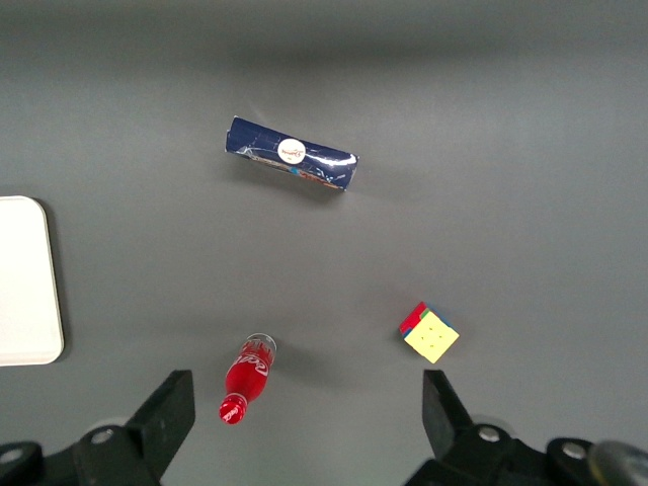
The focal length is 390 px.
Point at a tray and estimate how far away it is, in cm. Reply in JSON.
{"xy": [25, 284], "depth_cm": 60.8}
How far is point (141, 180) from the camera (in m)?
0.589
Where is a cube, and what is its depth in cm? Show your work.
Pixel: (428, 333)
Edges: (407, 316), (447, 350)
Size in pixels = sqrt((447 - 407)^2 + (350 - 316)^2) = 52 px
True size ≈ 7.5 cm
Depth = focal length * true size / size in pixels = 390 * 7.5 / 52 = 56.2 cm
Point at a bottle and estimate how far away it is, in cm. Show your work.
Pixel: (245, 380)
Edges: (229, 370), (264, 387)
Size in pixels = sqrt((264 - 229)^2 + (387 - 370)^2) = 39 px
True size ≈ 5.0 cm
Depth = focal length * true size / size in pixels = 390 * 5.0 / 39 = 50.0 cm
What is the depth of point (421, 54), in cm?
56.1
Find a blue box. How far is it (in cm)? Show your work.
Pixel: (291, 154)
Edges: (227, 132), (354, 174)
Size in pixels = sqrt((354 - 227)^2 + (174 - 132)^2) = 134 px
True size ≈ 15.7 cm
Depth = focal length * true size / size in pixels = 390 * 15.7 / 134 = 45.7 cm
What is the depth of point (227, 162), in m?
0.584
